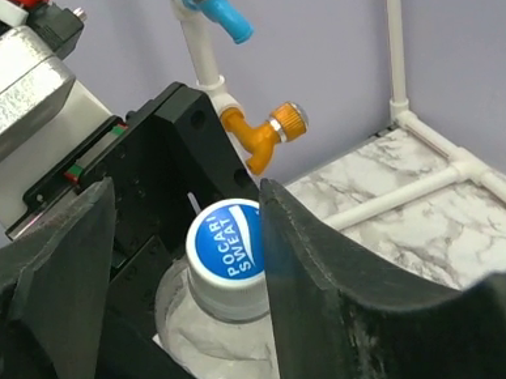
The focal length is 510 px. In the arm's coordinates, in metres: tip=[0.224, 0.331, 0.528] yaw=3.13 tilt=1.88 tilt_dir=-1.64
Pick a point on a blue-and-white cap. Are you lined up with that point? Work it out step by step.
Blue-and-white cap: pixel (225, 262)
Going straight down, the gripper lands at: (193, 220)
Error right in the image ≈ 0.008 m
Error up in the image ≈ -0.014 m
Image right, in the arm's axes = (cos(yaw), sin(yaw)) = (cos(3.13), sin(3.13)) = (-1.000, 0.012)
Image up, in the arm's axes = (-sin(yaw), cos(yaw)) = (-0.012, -1.000)
Move = error right × image right + error up × image up = 0.008 × (-1.000, 0.012) + (-0.014) × (-0.012, -1.000) = (-0.008, 0.014) m
Goal = tip + move = (0.224, 0.331) + (-0.008, 0.014) = (0.216, 0.345) m
Length of the move = √((-0.008)² + 0.014²) = 0.016 m
Lined up (within 0.02 m)? 0.016 < 0.02, so yes
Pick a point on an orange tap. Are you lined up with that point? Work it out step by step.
Orange tap: pixel (286, 122)
Going straight down, the gripper lands at: (193, 220)
Error right in the image ≈ 0.048 m
Error up in the image ≈ 0.334 m
Image right, in the arm's axes = (cos(yaw), sin(yaw)) = (cos(3.13), sin(3.13)) = (-1.000, 0.012)
Image up, in the arm's axes = (-sin(yaw), cos(yaw)) = (-0.012, -1.000)
Move = error right × image right + error up × image up = 0.048 × (-1.000, 0.012) + 0.334 × (-0.012, -1.000) = (-0.052, -0.333) m
Goal = tip + move = (0.224, 0.331) + (-0.052, -0.333) = (0.172, -0.002) m
Length of the move = √((-0.052)² + (-0.333)²) = 0.337 m
Lined up (within 0.02 m)? 0.337 ≥ 0.02, so no
